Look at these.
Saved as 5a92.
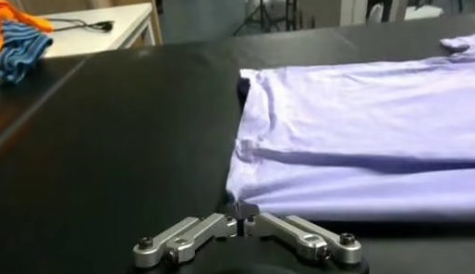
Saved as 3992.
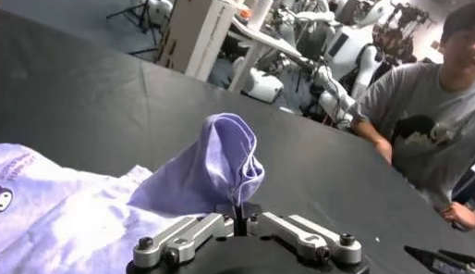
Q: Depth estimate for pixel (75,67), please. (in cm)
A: Somewhere near 46.0 cm.
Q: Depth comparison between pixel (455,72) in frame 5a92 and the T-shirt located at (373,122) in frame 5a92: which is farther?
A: Pixel (455,72) in frame 5a92, it's more distant.
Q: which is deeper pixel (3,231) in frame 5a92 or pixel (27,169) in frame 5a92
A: Pixel (27,169) in frame 5a92 is further away.
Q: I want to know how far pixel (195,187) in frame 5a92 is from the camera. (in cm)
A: It's 28.5 cm away.
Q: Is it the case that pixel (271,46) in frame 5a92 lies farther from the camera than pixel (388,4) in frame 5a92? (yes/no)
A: no
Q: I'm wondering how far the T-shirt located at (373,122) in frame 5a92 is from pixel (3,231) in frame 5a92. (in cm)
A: Around 37.3 cm, point to point.
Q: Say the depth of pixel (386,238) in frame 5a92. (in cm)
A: The depth is 22.5 cm.
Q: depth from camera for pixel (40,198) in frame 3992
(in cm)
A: Estimated at 24.8 cm.
